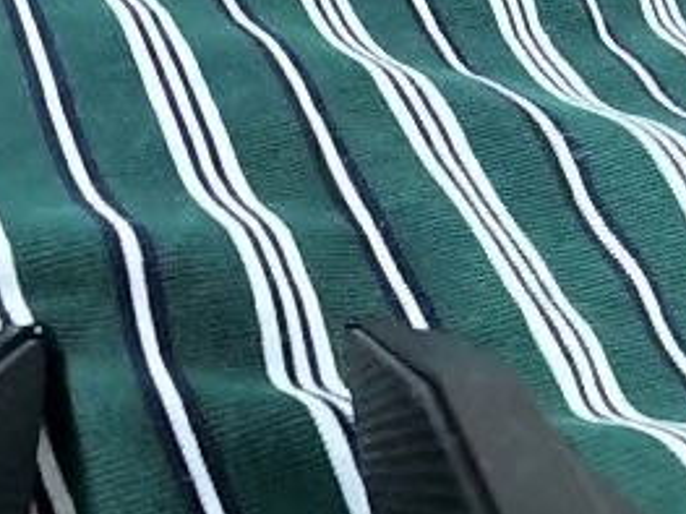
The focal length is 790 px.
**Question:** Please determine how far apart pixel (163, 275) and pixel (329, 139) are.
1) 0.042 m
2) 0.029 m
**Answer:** 1

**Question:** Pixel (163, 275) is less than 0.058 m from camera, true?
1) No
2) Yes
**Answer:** 1

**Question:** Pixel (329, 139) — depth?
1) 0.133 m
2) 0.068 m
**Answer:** 1

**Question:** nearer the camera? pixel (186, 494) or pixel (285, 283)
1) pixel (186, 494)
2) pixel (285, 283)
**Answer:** 1

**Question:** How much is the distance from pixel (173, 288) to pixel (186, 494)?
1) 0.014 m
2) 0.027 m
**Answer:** 2

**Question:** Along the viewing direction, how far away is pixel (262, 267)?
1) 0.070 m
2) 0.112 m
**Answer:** 2

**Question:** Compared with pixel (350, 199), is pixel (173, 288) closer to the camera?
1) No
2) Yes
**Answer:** 2

